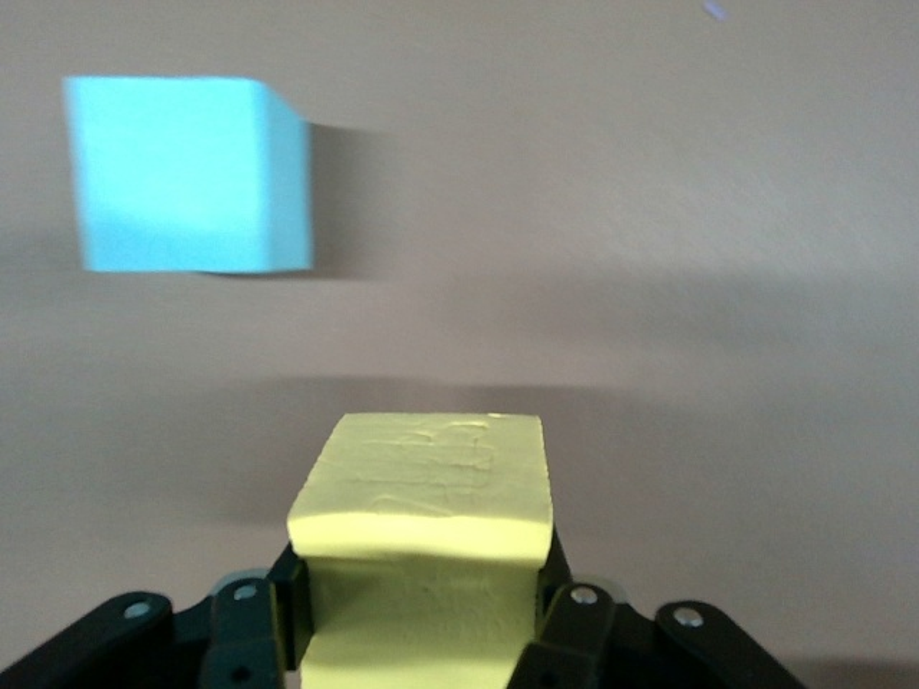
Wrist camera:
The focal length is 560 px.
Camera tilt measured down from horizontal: 80°
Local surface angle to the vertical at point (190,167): 89°
